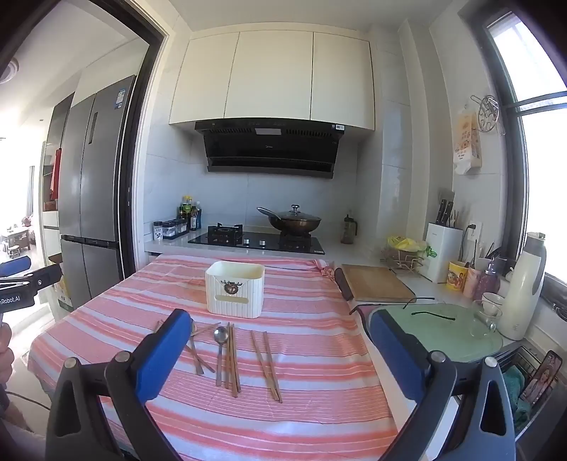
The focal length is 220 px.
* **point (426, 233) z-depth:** 86.8 centimetres
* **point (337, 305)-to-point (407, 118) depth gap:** 22.3 centimetres
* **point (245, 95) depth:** 104.6 centimetres
